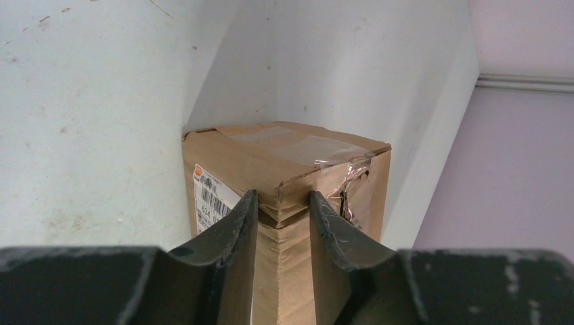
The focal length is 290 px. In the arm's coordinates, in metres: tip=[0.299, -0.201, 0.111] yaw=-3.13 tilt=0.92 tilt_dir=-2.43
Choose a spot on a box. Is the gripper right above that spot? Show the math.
Box: pixel (288, 159)
Where the gripper would land: (284, 197)
Gap right in the image ≈ 0.007 m
Gap up in the image ≈ 0.018 m
Image right, in the arm's axes = (cos(yaw), sin(yaw)) = (cos(-3.13), sin(-3.13)) = (-1.000, -0.012)
Image up, in the arm's axes = (-sin(yaw), cos(yaw)) = (0.012, -1.000)
Move = gap right · image right + gap up · image up = 0.007 · (-1.000, -0.012) + 0.018 · (0.012, -1.000) = (-0.007, -0.018) m
Target = tip + move = (0.299, -0.201) + (-0.007, -0.018) = (0.292, -0.219) m
Distance to move = √((-0.007)² + (-0.018)²) = 0.019 m
Lined up (within 0.02 m)? 0.019 < 0.02, so yes
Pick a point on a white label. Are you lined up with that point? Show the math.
White label: pixel (216, 198)
Where the gripper would land: (284, 197)
Gap right in the image ≈ -0.011 m
Gap up in the image ≈ -0.014 m
Image right, in the arm's axes = (cos(yaw), sin(yaw)) = (cos(-3.13), sin(-3.13)) = (-1.000, -0.012)
Image up, in the arm's axes = (-sin(yaw), cos(yaw)) = (0.012, -1.000)
Move = gap right · image right + gap up · image up = -0.011 · (-1.000, -0.012) + (-0.014) · (0.012, -1.000) = (0.011, 0.014) m
Target = tip + move = (0.299, -0.201) + (0.011, 0.014) = (0.310, -0.187) m
Distance to move = √(0.011² + 0.014²) = 0.018 m
Lined up (within 0.02 m)? 0.018 < 0.02, so yes
